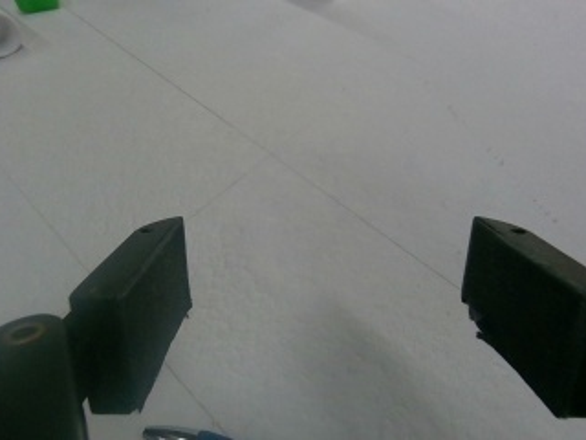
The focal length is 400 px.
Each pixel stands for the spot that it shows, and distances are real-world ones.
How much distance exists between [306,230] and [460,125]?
0.331 feet

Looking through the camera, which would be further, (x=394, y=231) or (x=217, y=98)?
(x=217, y=98)

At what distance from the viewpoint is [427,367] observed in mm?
135

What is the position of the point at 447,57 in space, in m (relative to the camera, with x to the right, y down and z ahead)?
(0.090, -0.095, 0.232)

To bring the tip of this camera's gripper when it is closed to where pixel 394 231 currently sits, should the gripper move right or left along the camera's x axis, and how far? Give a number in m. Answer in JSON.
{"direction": "right", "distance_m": 0.034}

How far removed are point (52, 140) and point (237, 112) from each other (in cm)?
9.1

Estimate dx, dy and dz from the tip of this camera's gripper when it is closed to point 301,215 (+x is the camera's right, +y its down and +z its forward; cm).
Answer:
(-0.5, -0.8, 5.7)

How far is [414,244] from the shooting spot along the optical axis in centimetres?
16.2

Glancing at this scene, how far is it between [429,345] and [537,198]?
0.290ft

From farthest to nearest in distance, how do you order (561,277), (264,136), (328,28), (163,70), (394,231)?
(328,28) → (163,70) → (264,136) → (394,231) → (561,277)

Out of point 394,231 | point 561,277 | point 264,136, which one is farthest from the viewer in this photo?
point 264,136

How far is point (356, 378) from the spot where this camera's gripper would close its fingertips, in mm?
53

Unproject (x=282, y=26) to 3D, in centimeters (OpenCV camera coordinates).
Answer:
(-0.6, -12.1, 24.8)

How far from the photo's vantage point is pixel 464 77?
0.727ft

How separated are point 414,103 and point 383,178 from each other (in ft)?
0.18

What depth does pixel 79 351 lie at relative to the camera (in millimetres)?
66

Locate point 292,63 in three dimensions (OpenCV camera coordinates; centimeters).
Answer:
(-0.1, -9.0, 22.8)

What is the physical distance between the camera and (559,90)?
21.7 cm

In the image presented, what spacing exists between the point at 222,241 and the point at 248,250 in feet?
0.04

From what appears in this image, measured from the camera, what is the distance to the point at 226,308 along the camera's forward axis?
0.479 feet

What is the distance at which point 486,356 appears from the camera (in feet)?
0.45

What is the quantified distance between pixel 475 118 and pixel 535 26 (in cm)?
10.5

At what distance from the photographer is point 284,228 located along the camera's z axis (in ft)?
0.54

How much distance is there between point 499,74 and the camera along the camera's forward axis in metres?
0.22

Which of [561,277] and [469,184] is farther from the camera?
[469,184]

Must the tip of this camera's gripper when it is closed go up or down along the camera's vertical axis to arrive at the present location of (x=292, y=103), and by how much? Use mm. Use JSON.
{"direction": "up", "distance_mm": 67}

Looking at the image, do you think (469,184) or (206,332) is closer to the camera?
(206,332)
